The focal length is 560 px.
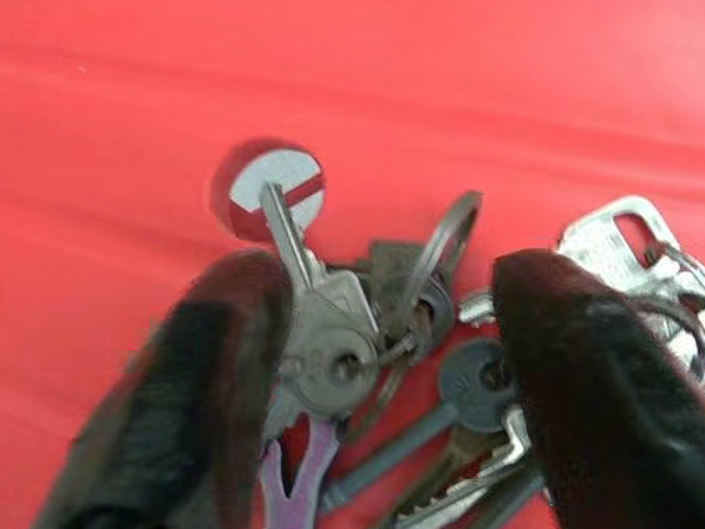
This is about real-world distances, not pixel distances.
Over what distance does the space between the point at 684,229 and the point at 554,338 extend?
7.3cm

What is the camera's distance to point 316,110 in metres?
0.156

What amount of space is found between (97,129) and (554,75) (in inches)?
5.33

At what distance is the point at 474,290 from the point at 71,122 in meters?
0.137

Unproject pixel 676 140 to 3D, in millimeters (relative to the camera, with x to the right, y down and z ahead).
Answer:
(75, -29, 125)

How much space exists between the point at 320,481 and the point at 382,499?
15 mm

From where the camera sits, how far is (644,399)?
0.056m

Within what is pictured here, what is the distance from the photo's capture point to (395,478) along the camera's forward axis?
0.405 feet

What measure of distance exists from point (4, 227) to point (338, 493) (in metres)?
0.131

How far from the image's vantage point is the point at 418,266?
0.119 m

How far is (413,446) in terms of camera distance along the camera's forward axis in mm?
117

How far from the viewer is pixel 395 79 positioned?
0.492 ft

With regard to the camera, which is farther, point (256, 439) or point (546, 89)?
point (546, 89)

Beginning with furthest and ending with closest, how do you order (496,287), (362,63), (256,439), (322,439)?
(362,63)
(322,439)
(496,287)
(256,439)

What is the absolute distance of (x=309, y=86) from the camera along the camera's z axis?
158 millimetres

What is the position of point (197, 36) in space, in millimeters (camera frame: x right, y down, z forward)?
(-49, -71, 174)

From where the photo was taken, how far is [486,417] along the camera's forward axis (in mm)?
112

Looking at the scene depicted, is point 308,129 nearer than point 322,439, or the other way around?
point 322,439

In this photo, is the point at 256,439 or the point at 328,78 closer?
the point at 256,439

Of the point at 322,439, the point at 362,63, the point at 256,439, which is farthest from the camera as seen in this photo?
the point at 362,63

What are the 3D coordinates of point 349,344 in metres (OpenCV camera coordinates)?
(-0.001, 0.017, 0.121)

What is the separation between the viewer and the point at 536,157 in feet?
0.438
